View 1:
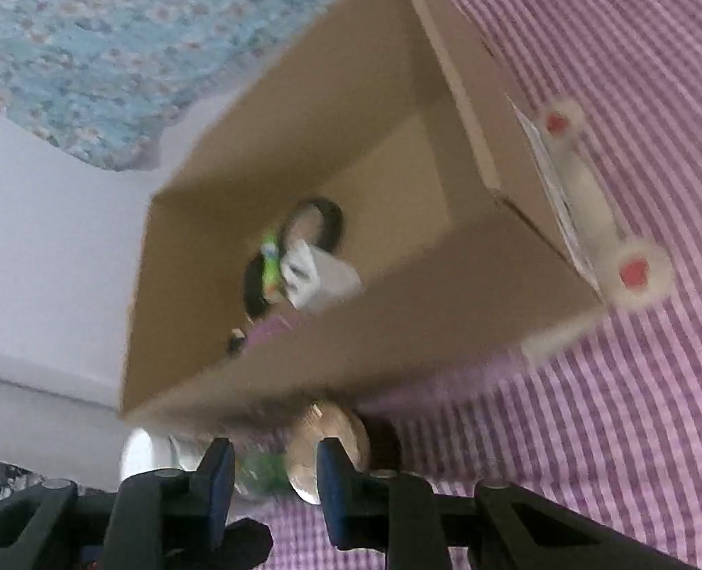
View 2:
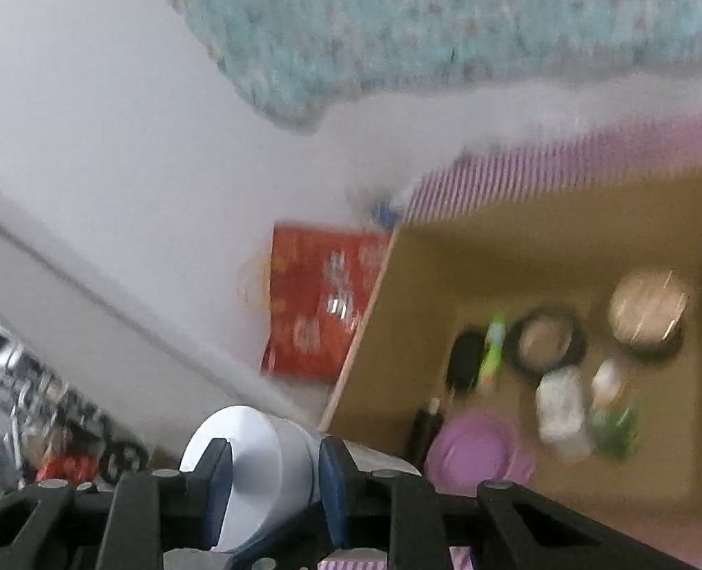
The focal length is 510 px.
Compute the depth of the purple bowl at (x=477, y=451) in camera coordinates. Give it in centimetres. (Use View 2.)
approximately 36.4 cm
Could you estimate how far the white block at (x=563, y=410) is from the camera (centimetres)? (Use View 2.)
approximately 30.6 cm
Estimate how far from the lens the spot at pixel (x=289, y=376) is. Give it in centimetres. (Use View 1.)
approximately 26.2 cm
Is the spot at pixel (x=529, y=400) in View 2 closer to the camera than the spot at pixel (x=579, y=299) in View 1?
no
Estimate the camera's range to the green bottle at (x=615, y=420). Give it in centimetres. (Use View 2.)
approximately 26.7 cm
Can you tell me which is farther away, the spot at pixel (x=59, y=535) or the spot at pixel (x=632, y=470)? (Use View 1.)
the spot at pixel (x=632, y=470)
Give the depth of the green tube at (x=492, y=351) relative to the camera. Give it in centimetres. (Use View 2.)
approximately 41.5 cm
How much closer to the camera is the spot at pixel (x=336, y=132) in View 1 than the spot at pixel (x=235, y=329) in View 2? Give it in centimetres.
61.3 cm
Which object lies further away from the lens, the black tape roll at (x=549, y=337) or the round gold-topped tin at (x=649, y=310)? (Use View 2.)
the black tape roll
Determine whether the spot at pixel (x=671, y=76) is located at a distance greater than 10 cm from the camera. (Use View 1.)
yes
